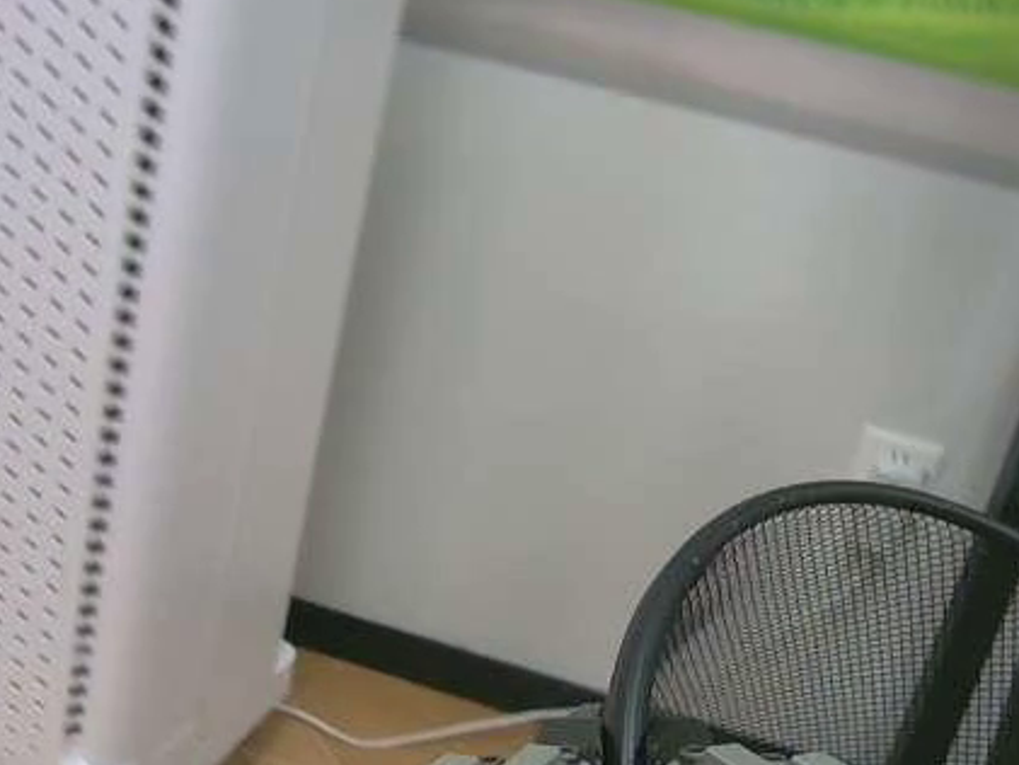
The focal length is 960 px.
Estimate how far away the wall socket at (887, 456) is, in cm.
97.1
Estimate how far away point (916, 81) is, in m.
0.909
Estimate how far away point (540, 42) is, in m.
0.953
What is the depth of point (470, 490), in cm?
108.2
